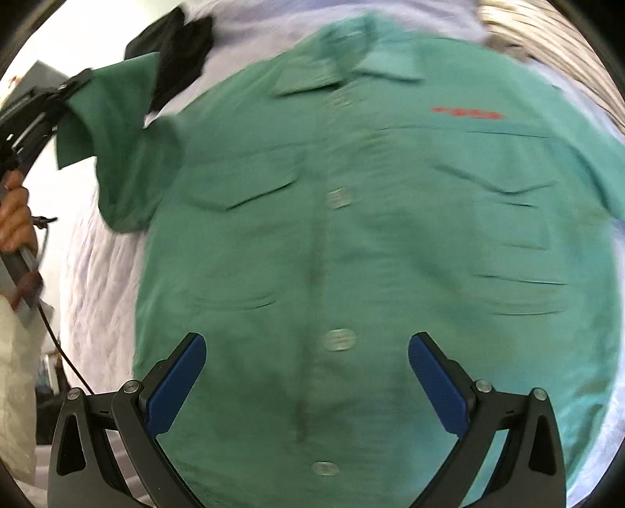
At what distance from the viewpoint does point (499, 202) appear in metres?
0.13

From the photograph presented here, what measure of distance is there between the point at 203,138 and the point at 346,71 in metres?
0.18

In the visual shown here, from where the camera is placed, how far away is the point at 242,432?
0.15 meters

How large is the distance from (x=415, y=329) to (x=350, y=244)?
0.07 metres

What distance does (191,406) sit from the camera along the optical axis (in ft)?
0.57

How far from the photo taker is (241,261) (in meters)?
0.19

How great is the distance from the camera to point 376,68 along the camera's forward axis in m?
0.17

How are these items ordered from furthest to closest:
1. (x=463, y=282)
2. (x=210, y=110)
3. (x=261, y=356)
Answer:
(x=210, y=110), (x=261, y=356), (x=463, y=282)

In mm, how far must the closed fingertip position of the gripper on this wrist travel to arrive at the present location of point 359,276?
48

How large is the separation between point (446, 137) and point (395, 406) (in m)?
0.20

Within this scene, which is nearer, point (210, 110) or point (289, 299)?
point (289, 299)

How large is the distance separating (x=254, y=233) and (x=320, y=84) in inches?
6.64

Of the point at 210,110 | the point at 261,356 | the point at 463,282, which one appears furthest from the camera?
the point at 210,110

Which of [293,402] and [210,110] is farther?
[210,110]

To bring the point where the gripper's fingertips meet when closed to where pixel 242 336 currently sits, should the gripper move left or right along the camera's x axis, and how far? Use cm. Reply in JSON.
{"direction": "left", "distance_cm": 5.0}

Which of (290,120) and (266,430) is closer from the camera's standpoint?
(266,430)

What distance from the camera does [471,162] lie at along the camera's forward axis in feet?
0.45

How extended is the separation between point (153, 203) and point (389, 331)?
29.2 centimetres

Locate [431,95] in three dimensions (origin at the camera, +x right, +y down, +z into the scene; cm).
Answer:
(11.3, -15.4, 15.8)

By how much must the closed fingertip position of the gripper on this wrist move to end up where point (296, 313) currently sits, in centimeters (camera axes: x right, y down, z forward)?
(-0.9, -0.2, 3.3)

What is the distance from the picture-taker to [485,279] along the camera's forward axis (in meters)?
0.12

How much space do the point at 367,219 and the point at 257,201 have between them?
93 mm

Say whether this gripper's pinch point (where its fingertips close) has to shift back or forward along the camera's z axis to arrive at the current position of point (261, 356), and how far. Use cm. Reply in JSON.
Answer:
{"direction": "forward", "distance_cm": 3.4}

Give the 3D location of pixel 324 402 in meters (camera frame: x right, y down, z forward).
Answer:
(0.011, 0.091, 0.139)

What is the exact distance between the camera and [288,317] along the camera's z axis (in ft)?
0.54

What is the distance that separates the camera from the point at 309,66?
0.21 meters

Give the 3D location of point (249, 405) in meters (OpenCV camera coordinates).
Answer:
(-0.045, 0.108, 0.158)
